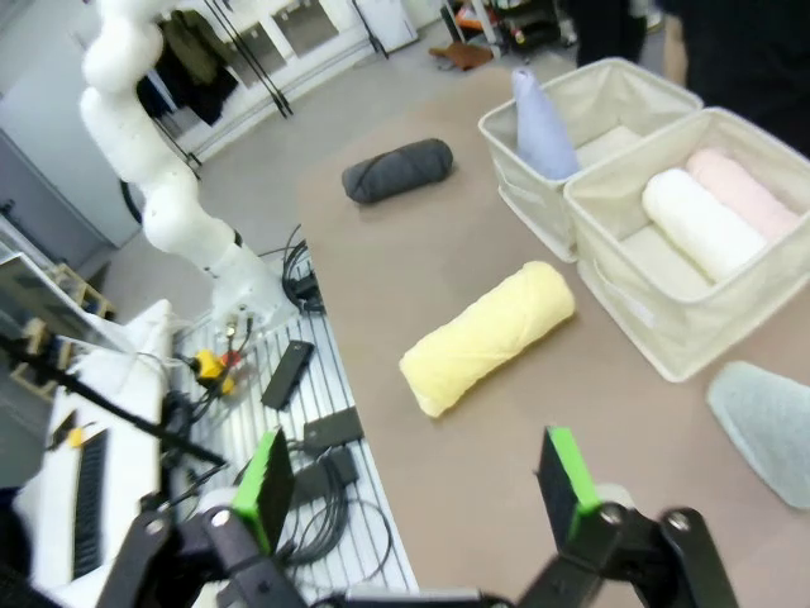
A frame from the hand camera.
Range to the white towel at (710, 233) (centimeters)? 44.1
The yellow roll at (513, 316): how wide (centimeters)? 7.7
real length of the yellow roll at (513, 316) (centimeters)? 21.7
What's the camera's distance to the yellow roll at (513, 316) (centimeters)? 51.5
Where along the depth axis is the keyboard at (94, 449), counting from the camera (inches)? 37.0
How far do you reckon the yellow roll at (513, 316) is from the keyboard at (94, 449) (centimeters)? 105.9
